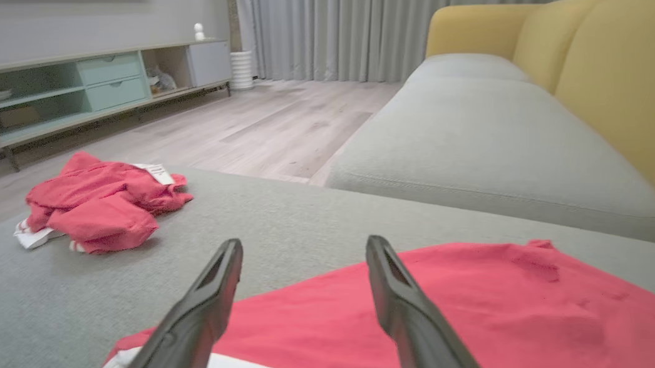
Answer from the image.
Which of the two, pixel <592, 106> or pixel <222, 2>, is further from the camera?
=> pixel <222, 2>
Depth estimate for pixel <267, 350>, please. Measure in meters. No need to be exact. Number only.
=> 0.17
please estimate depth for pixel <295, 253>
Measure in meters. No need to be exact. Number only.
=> 0.29
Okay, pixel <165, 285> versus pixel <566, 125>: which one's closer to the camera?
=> pixel <165, 285>
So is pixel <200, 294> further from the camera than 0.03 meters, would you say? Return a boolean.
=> True
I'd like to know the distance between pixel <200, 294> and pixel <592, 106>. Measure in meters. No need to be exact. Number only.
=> 1.19
